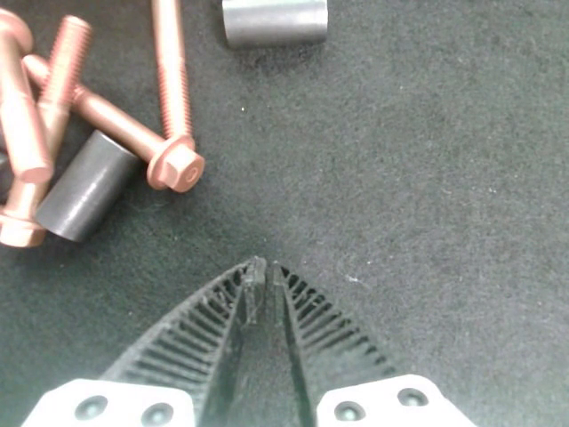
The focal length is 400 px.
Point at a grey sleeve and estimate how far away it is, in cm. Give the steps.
Location: (273, 22)
Edge pixels: (223, 24), (327, 24)
Size in pixels = 327 - 223 = 104 px
Actual size ≈ 4.2 cm
Distance = focal length * actual size / size in pixels = 400 * 4.2 / 104 = 16.2 cm
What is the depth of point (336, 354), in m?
0.092
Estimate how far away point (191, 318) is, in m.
0.103
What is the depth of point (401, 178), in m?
0.169
